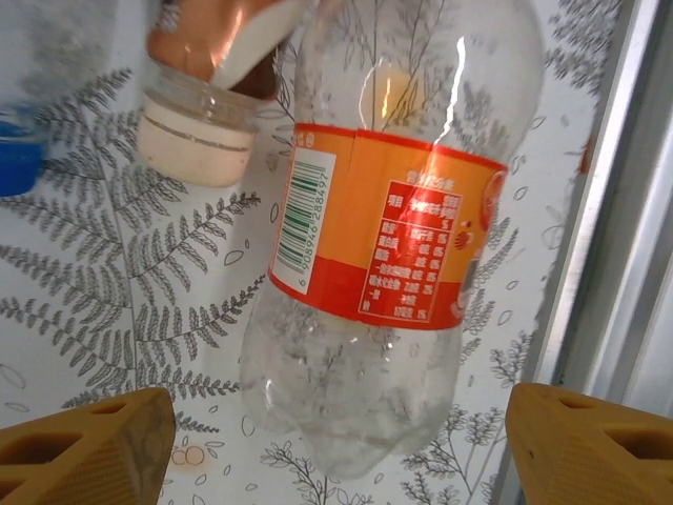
**The point at x=620, y=243: how much farther than the orange-label bottle located at x=368, y=242?
(A) 0.09 m (B) 0.06 m**
(B) 0.06 m

**Relative to the camera, is the point at x=480, y=366 nearer than the brown bottle located at x=200, y=127?
(A) No (B) Yes**
(A) No

**Find the depth of the point at x=206, y=22.
(A) 0.17 m (B) 0.10 m**
(B) 0.10 m

**The point at x=26, y=143 closer than the point at x=169, y=325?
(A) No (B) Yes**
(B) Yes

**The point at x=596, y=113 — depth?
(A) 0.08 m (B) 0.14 m**
(B) 0.14 m

**Tell me how far it is between the orange-label bottle located at x=368, y=242 and the brown bottle located at x=200, y=127.
(A) 0.06 m (B) 0.10 m**
(A) 0.06 m

